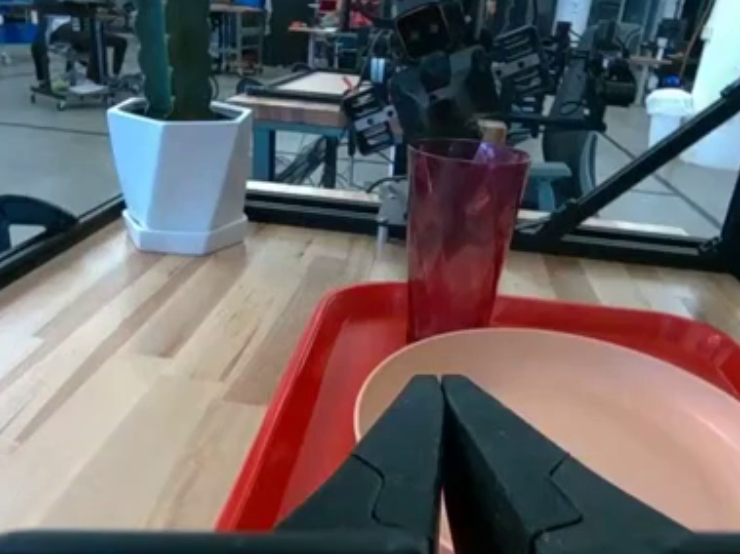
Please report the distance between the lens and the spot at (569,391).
44.5 cm

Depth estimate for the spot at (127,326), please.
51.3 cm

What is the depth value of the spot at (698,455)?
38.4 cm

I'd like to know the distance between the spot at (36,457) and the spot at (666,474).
36.9 cm

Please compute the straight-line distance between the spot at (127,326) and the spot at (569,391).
34.7 cm

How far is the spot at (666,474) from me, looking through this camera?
36.9 cm

